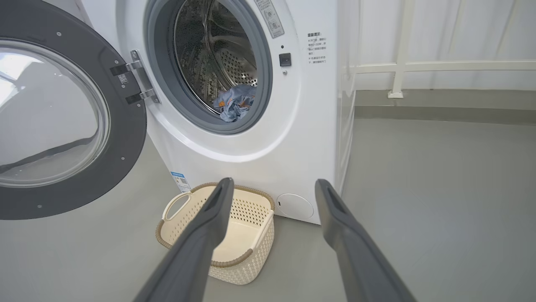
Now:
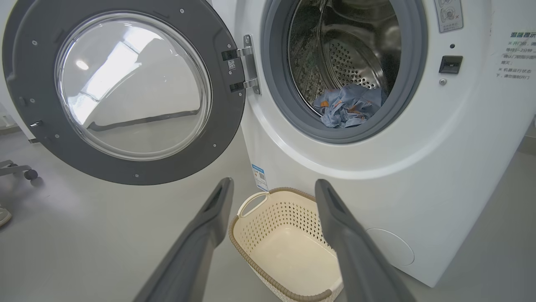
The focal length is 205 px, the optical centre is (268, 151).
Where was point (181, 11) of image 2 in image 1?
[58, 34]
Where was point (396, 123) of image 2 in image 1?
[268, 107]
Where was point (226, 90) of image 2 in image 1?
[123, 103]
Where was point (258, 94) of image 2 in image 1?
[157, 102]
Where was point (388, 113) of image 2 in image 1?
[260, 101]
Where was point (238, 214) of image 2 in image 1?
[163, 219]
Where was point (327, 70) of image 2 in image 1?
[224, 76]
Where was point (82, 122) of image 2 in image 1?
out of view
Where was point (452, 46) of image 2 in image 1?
[282, 46]
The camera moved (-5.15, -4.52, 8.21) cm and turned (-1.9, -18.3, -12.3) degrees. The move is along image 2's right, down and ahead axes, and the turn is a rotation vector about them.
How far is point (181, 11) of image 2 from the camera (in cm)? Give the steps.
Match in image 1: (58, 34)
Lens distortion: too large to triangulate
Estimated depth ≈ 39.2 cm
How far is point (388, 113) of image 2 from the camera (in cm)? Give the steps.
Match in image 1: (260, 101)
Lens distortion: small
Without the rotation = (260, 101) rotated by (1.9, 18.3, 12.3) degrees = (339, 98)
Disparity in x = 339 - 388 = -49 px
Pixels from centre = 339 - 268 = 71 px
Depth = (focal length * move right - pixels from centre * move ahead) / disparity = (205 * (-5.15) - 71 * 8.21) / (-49) = (-1055.75 - 582.91) / (-49) = -1638.66 / (-49) = 33.4 cm
